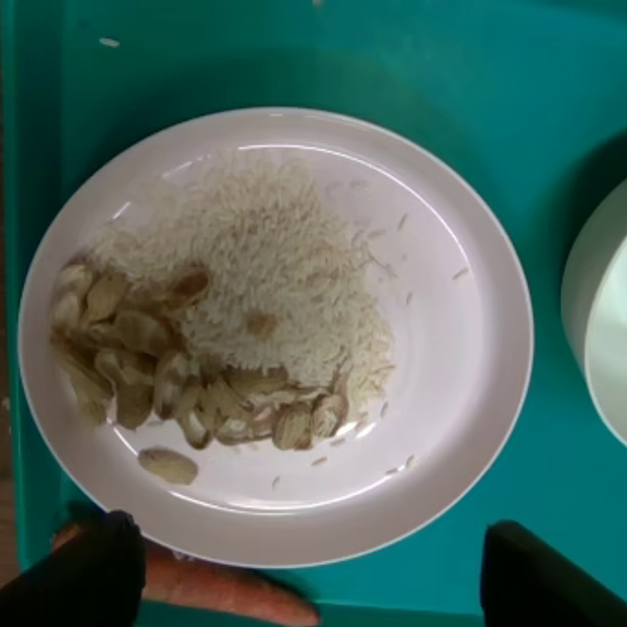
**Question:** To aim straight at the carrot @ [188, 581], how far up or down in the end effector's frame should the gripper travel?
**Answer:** 14.1 cm down.

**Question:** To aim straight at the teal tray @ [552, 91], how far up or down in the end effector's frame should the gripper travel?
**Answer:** 5.7 cm up.

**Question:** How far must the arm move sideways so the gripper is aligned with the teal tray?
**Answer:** 8.2 cm right.

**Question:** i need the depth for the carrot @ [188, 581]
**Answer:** 26.1 cm.

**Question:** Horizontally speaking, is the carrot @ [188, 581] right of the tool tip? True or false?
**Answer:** False.

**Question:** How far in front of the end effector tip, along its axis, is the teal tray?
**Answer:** 14.9 cm.

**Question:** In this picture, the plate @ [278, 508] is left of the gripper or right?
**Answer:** Left.

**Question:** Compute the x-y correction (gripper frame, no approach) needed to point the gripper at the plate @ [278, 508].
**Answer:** 1.6 cm left and 11.5 cm down.

